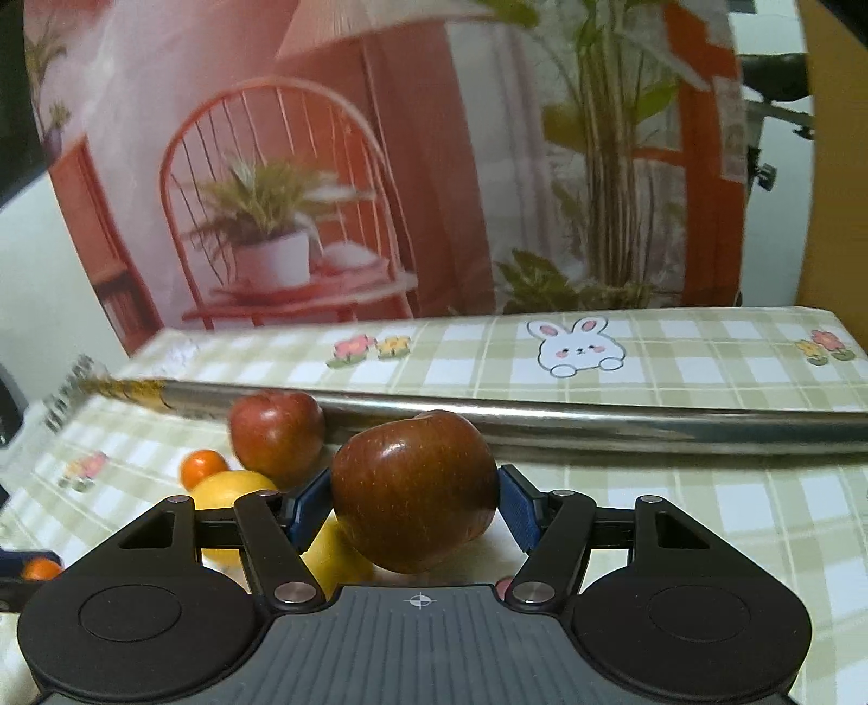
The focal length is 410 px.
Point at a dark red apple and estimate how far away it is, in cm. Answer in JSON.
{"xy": [414, 486], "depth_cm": 11.9}
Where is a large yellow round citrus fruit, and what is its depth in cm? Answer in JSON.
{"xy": [218, 491], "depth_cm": 19.0}
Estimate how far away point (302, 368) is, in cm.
37.1
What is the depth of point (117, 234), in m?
0.596
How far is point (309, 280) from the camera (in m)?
0.610
